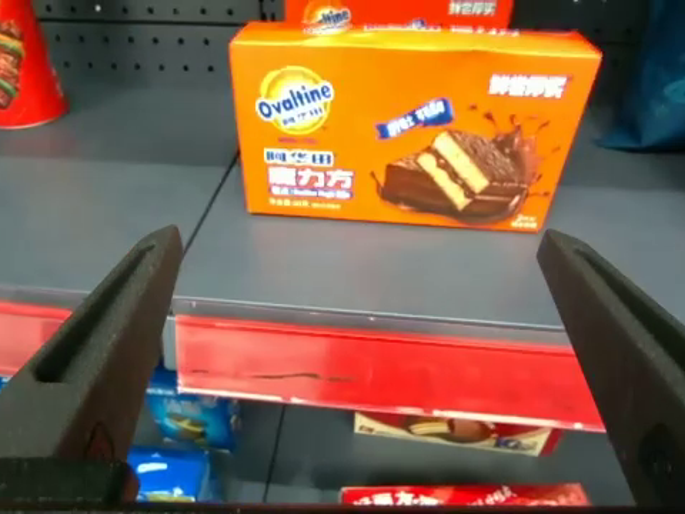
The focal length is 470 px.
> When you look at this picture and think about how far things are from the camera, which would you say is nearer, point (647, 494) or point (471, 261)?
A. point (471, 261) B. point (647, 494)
B. point (647, 494)
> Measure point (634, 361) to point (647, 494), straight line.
0.9 in
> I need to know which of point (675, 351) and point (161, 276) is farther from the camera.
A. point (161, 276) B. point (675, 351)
A. point (161, 276)
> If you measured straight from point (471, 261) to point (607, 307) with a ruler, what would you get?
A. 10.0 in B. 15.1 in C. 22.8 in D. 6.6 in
D. 6.6 in
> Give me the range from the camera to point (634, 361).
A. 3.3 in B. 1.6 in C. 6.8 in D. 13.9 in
A. 3.3 in
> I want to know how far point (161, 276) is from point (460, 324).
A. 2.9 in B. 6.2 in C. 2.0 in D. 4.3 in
B. 6.2 in
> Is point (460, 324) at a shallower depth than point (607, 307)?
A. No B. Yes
A. No
